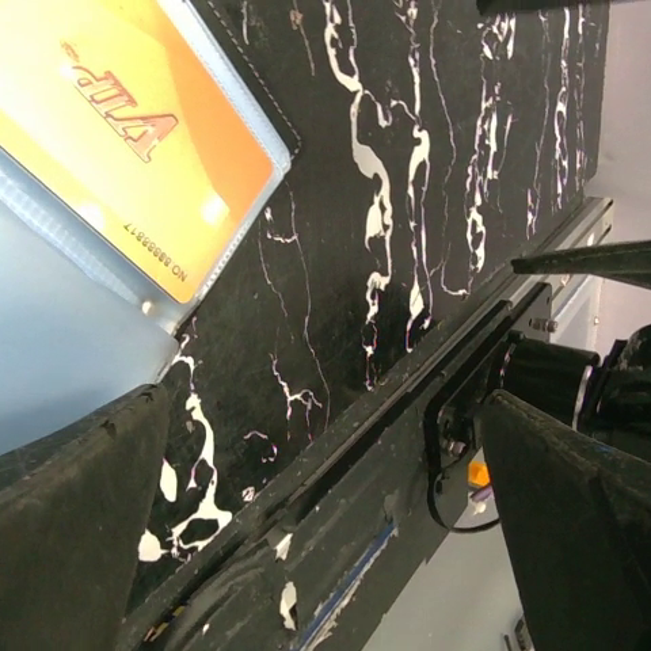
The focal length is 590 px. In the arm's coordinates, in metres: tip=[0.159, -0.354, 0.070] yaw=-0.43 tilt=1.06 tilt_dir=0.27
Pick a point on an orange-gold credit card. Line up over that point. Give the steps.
Orange-gold credit card: at (72, 75)
Spot straight below the gripper: (171, 356)
Gap right in the picture ≈ -0.030 m
Gap up in the picture ≈ 0.078 m
Picture right, in the arm's axes = (cos(yaw), sin(yaw)) = (cos(-0.43), sin(-0.43)) = (0.909, -0.417)
Picture up, in the arm's axes = (-sin(yaw), cos(yaw)) = (0.417, 0.909)
Move = gap right × picture right + gap up × picture up = -0.030 × (0.909, -0.417) + 0.078 × (0.417, 0.909) = (0.005, 0.083) m
Goal = tip + move = (0.159, -0.354) + (0.005, 0.083) = (0.164, -0.271) m
Distance to move = √(0.005² + 0.083²) = 0.083 m
Lined up before the move (within 0.02 m)? 0.083 ≥ 0.02, so no
